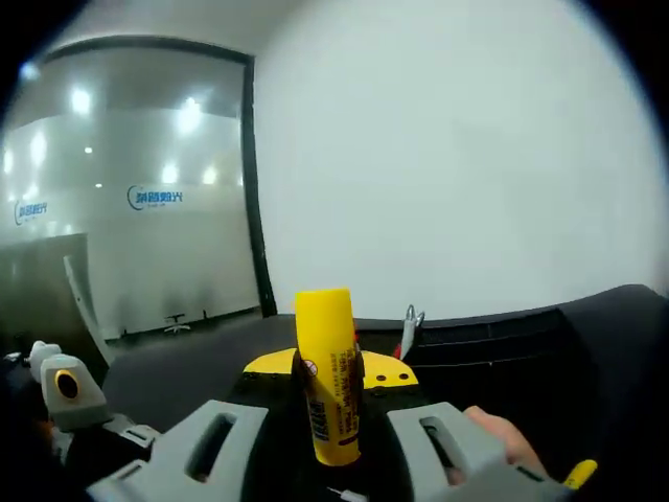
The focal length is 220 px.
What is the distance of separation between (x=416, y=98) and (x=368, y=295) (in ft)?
1.795

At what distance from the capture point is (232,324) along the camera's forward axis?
80.8cm

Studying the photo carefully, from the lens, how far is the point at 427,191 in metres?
0.461

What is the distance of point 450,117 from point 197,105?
1087mm

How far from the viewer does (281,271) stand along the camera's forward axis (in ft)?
2.840

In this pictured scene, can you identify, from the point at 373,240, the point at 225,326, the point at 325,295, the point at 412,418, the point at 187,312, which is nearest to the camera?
the point at 412,418

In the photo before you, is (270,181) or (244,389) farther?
(270,181)

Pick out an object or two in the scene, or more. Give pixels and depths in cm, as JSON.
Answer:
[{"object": "glue stick", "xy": [329, 377], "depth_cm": 9.6}]

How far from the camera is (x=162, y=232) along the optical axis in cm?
64.8

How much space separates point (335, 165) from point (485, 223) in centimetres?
44.7

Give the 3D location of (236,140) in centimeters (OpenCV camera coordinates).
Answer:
(-47.1, -54.5, 92.2)

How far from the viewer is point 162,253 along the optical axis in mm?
642

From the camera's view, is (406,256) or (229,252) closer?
(406,256)

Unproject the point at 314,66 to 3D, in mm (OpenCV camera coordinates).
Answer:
(-71, -727, 644)

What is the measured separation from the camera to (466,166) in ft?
1.277

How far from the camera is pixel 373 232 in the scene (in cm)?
57.0

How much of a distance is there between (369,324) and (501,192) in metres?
0.453

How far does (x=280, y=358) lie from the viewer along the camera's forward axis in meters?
0.094
